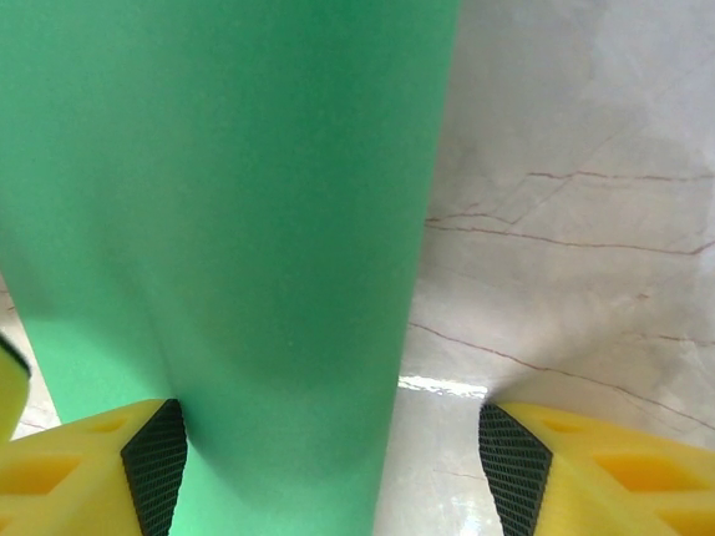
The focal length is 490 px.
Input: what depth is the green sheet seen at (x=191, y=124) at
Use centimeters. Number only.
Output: 6.9
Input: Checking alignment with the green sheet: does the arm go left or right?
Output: left
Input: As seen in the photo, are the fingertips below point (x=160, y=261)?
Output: yes
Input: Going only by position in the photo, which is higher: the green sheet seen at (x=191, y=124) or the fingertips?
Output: the green sheet seen at (x=191, y=124)
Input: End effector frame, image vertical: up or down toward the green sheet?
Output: up
